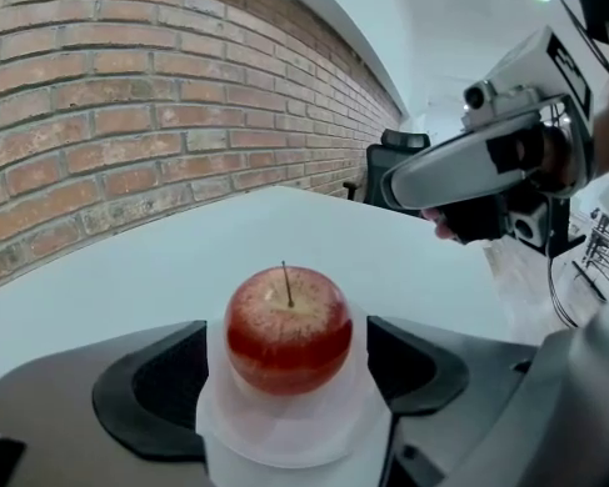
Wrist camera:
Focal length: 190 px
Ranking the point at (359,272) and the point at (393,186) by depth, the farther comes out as the point at (359,272).
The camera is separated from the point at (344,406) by 11.2 centimetres.
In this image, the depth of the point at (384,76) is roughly 98.9 centimetres.
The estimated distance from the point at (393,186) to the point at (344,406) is 15.2 centimetres.
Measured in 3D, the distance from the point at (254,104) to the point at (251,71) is 9.1 centimetres.
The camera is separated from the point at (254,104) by 43.0 centimetres.
